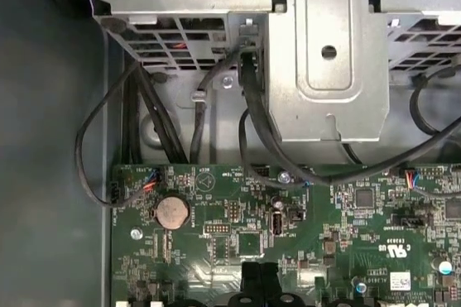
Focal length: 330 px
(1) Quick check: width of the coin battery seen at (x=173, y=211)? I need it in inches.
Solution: It's about 0.8 inches across.
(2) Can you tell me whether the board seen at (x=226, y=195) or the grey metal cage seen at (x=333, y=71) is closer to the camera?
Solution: The grey metal cage, I think.
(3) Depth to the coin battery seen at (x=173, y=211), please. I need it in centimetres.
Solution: Depth: 20.4 centimetres.
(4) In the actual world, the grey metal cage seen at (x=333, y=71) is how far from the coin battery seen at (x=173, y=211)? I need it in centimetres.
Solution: It comes to 12.8 centimetres.
